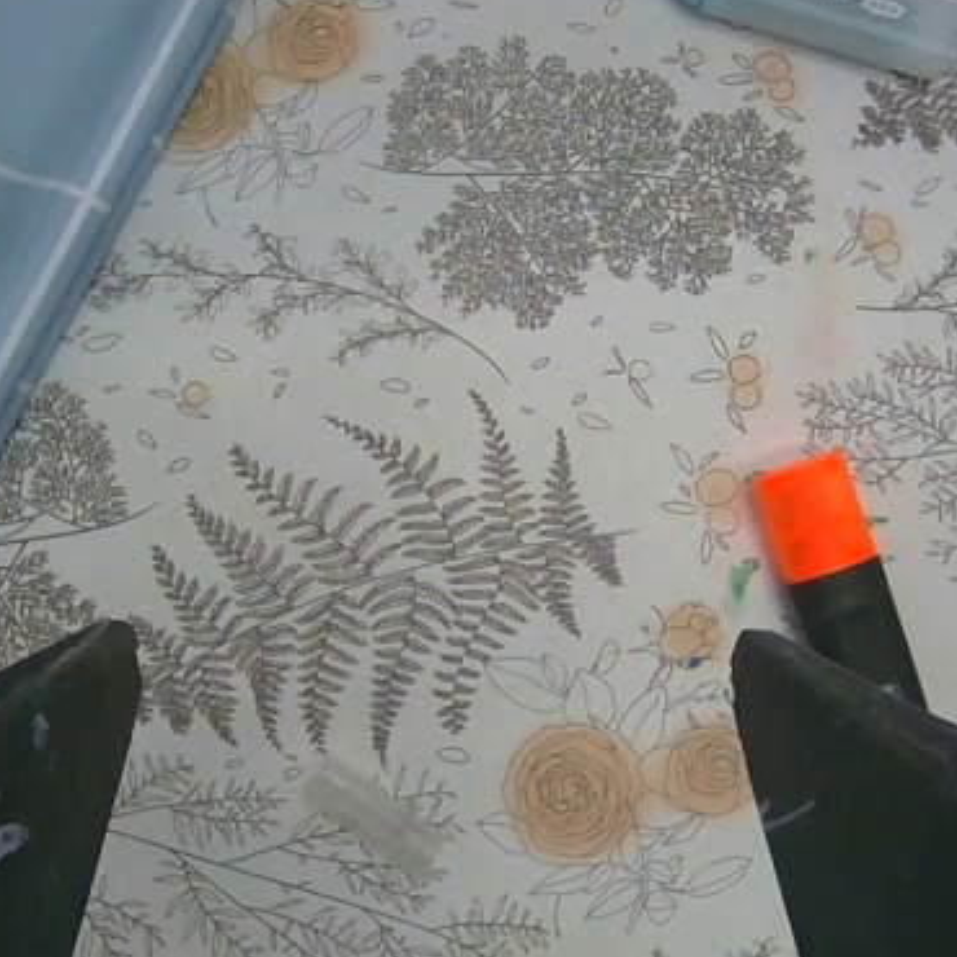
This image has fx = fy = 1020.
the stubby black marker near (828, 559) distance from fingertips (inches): 7
